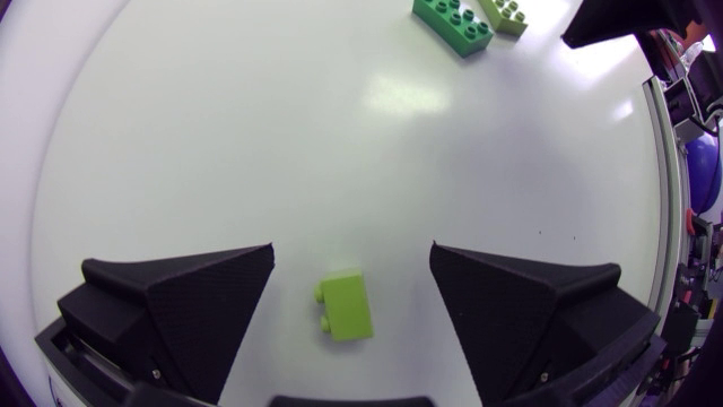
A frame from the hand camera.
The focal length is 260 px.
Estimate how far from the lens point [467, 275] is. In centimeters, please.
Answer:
The camera is 8.2 cm from point [467, 275].
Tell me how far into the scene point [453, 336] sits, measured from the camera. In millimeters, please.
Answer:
Roughly 127 mm.
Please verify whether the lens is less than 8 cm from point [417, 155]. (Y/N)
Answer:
N
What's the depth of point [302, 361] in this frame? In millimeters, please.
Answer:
Depth: 128 mm.
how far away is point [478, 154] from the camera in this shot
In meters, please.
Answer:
That's 0.150 m.
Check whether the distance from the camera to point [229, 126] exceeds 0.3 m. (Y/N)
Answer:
N
